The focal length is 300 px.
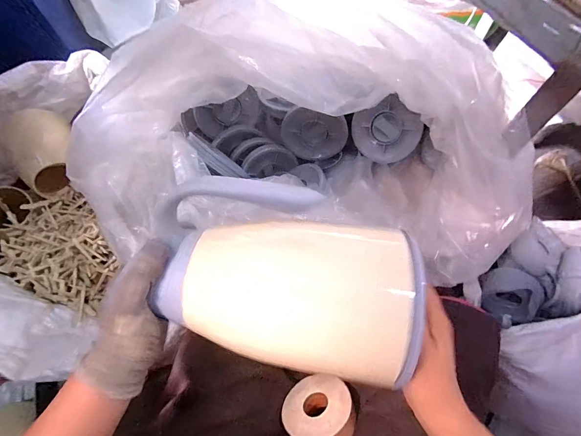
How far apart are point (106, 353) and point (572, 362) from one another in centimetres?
68.2

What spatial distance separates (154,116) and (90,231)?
0.272 metres

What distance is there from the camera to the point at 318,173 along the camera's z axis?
2.056 ft

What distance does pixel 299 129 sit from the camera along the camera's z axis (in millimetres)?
638

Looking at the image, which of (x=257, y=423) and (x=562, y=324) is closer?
(x=257, y=423)

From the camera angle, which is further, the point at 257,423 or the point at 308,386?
the point at 308,386

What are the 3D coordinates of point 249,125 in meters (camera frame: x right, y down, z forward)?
(-0.090, -0.204, 0.667)

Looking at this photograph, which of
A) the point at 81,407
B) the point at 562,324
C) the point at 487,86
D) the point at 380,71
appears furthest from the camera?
the point at 562,324

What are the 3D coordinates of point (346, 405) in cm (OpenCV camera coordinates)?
(7.5, 25.5, 41.2)

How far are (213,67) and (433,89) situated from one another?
331 mm

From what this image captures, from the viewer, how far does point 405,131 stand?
0.589 meters

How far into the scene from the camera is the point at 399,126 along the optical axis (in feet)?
1.937

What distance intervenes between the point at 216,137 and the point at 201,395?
0.480 meters

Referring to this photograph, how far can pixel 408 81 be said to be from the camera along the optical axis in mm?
423

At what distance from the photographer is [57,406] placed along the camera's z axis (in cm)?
25.2

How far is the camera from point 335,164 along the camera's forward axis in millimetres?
645

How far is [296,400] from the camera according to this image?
1.451ft

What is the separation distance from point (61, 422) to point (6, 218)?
62.7 centimetres

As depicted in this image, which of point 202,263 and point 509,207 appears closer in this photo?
point 202,263

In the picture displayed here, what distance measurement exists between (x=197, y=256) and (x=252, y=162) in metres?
0.424

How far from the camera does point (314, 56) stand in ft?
1.408

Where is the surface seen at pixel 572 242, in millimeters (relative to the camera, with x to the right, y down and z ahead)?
(571, 49, 613)

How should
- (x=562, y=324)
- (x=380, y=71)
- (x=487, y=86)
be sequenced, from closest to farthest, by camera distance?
(x=487, y=86)
(x=380, y=71)
(x=562, y=324)
